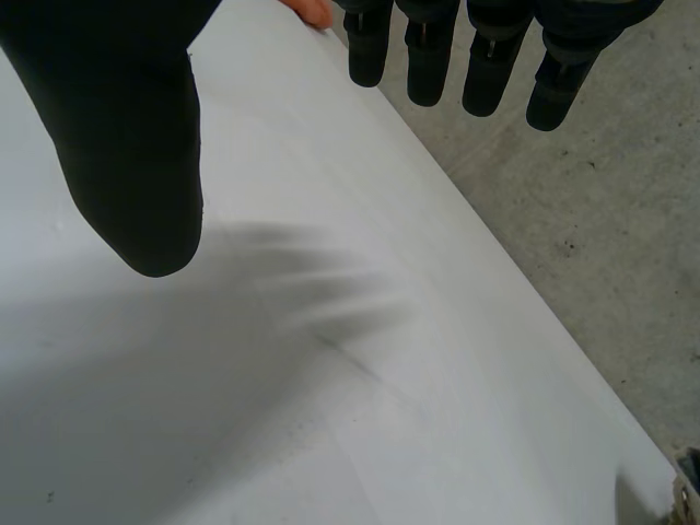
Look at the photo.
What's the depth to the spot at <311, 264>?
=> about 250mm
Tell me how far into the scene the spot at <128, 184> sits, measured from the camera.
=> about 76mm
Estimate the camera's range to the spot at <520, 118>.
=> about 653mm
The spot at <241, 185> nearer to the lens than the spot at <394, 229>? (Y/N)
=> Y
quick q: the spot at <229, 424> under 70mm from the cam? (Y/N)
=> N
Estimate the true distance between the spot at <229, 424> and the spot at <622, 370>.
=> about 611mm
Distance of the spot at <622, 370> from the lens?
=> about 584mm
